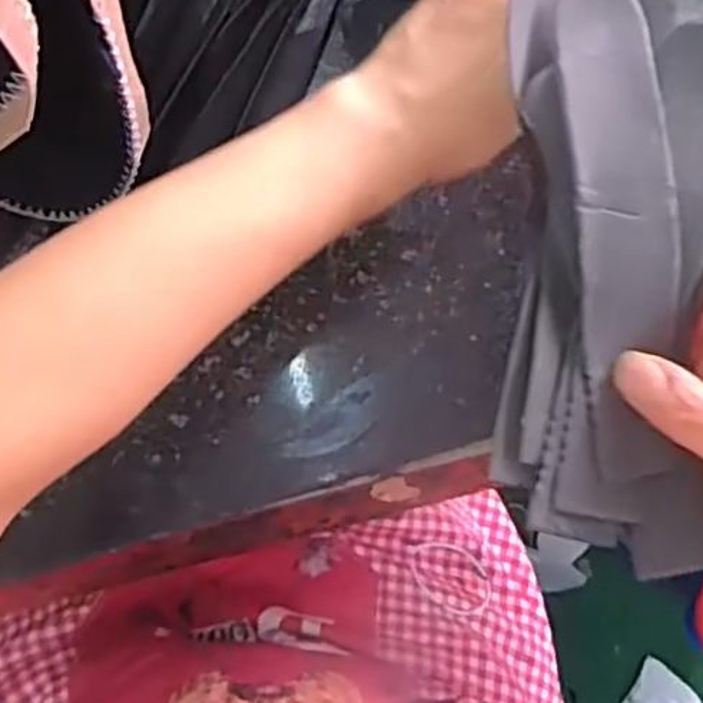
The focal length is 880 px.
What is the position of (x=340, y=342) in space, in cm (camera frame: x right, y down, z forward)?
(-0.5, -0.4, 40.5)

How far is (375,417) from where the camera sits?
40.4 centimetres

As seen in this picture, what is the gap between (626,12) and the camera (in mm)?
300

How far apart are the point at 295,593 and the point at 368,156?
0.929 feet

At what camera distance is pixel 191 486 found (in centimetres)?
40.4

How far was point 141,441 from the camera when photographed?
407mm

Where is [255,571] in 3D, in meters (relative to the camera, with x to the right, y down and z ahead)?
(-0.053, 0.123, 0.518)

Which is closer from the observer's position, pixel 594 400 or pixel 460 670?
pixel 594 400

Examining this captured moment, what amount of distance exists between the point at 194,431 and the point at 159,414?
1.8cm

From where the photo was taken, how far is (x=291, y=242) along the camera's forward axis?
1.027 feet

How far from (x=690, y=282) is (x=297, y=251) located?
0.463 ft

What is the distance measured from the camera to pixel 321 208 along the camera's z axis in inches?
12.41

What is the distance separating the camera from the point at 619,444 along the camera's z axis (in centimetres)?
31.1

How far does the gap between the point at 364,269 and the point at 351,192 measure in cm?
8.8

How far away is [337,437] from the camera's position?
1.322 ft

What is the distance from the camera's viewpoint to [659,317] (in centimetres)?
30.8

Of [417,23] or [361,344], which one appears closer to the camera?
[417,23]

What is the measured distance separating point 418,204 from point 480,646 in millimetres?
249

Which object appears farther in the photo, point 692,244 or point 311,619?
point 311,619

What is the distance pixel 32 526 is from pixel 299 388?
132mm

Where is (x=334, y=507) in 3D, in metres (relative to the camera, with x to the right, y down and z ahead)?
(-0.008, 0.075, 0.440)

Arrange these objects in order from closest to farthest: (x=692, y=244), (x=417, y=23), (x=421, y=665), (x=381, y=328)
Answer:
(x=692, y=244) → (x=417, y=23) → (x=381, y=328) → (x=421, y=665)

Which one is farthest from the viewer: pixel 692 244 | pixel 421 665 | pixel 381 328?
pixel 421 665
